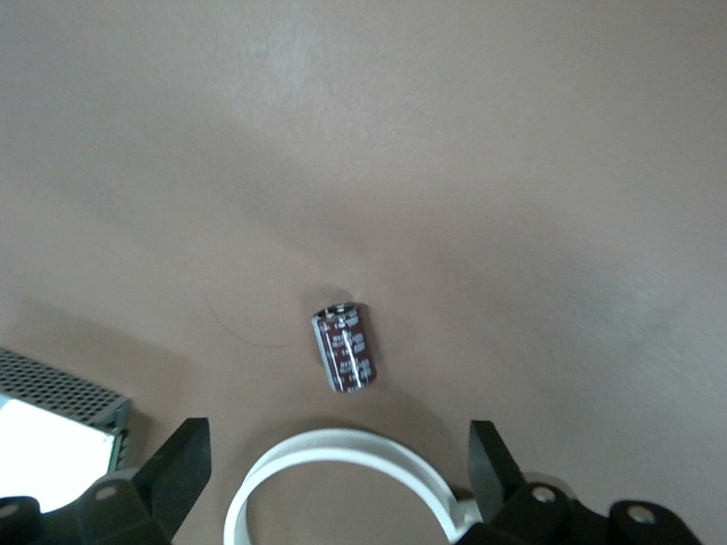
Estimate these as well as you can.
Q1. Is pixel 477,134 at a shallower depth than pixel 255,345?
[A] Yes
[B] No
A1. A

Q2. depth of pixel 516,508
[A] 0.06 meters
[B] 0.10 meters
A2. B

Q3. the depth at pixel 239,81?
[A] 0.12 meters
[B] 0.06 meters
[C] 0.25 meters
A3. C

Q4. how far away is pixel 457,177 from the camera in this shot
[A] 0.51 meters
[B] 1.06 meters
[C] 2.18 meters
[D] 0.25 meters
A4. D

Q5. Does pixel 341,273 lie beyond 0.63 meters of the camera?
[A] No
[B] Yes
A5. A

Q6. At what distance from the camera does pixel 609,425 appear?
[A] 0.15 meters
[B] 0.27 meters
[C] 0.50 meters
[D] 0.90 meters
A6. B

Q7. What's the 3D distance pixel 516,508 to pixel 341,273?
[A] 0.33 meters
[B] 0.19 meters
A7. B

